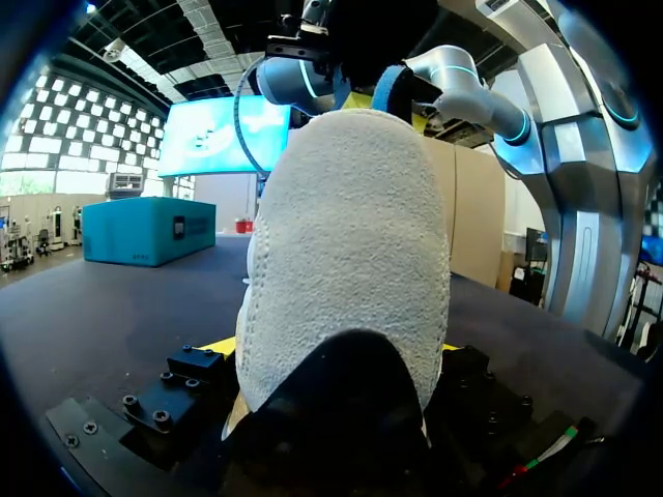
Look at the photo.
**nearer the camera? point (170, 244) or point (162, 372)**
point (162, 372)

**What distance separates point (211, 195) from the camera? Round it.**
about 230 centimetres

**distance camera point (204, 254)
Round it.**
about 51 centimetres

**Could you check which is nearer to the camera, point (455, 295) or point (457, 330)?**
point (457, 330)

